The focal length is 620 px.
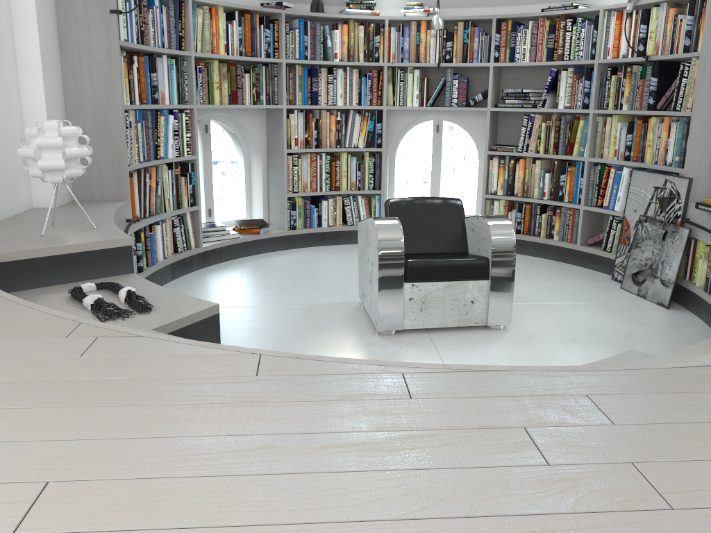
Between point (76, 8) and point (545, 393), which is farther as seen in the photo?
point (76, 8)

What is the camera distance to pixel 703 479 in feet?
3.48

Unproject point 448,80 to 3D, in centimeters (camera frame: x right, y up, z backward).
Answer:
(83, 150, -550)

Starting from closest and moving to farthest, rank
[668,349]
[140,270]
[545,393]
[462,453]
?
[462,453]
[545,393]
[668,349]
[140,270]

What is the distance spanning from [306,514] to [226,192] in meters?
25.5

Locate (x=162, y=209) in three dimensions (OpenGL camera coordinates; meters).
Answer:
(-1.42, 0.28, -4.52)

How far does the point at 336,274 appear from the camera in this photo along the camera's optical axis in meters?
4.82

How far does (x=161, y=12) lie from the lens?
429 cm

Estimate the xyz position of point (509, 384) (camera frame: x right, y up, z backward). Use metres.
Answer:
(0.35, -0.31, -1.41)

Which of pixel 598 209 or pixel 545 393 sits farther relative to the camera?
pixel 598 209

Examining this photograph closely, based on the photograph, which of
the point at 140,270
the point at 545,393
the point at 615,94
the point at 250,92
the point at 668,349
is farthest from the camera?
the point at 250,92

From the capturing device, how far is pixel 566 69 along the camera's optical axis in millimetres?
5155

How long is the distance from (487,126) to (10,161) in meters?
3.77

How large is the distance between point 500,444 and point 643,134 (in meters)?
4.06

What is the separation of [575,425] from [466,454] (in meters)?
0.26

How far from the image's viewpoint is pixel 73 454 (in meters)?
1.11

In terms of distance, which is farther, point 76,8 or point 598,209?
point 598,209

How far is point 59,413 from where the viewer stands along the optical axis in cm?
125

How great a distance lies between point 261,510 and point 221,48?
445 centimetres

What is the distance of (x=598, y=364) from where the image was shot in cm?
280

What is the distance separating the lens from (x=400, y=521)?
945 mm

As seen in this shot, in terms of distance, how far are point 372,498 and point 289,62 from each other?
186 inches

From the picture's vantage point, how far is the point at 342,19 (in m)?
5.48
